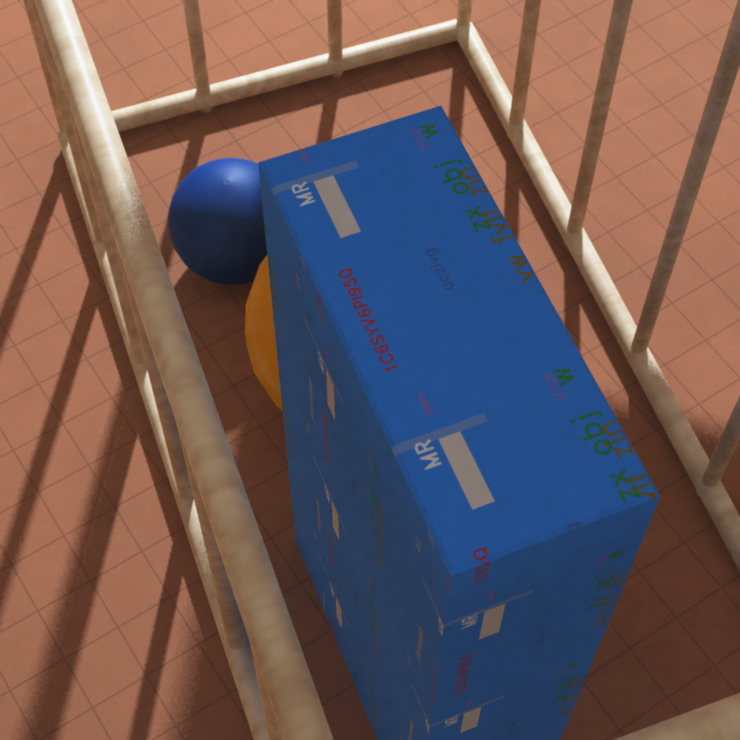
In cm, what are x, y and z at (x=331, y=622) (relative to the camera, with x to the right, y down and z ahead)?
(-1.1, 7.0, 39.9)

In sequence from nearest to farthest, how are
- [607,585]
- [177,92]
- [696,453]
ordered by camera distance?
[607,585] < [696,453] < [177,92]

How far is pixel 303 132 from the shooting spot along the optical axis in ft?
1.627

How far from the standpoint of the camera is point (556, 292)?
0.462 meters

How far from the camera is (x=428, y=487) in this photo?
232mm

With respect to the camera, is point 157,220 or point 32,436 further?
point 157,220

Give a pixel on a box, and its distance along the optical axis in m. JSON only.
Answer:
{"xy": [442, 440], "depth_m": 0.237}

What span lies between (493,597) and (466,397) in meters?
0.034

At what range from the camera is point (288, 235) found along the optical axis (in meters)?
0.262

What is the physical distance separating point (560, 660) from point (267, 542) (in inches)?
5.66

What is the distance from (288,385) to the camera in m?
0.326

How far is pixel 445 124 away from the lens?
271 mm

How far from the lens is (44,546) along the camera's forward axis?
0.416 metres

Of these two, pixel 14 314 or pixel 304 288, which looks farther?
pixel 14 314

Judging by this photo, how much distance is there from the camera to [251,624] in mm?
230

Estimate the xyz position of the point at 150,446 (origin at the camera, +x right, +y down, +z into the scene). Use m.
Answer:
(-0.066, 0.023, 0.433)

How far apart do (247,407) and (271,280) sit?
14.6 centimetres

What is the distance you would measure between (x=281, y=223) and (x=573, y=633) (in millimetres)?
97
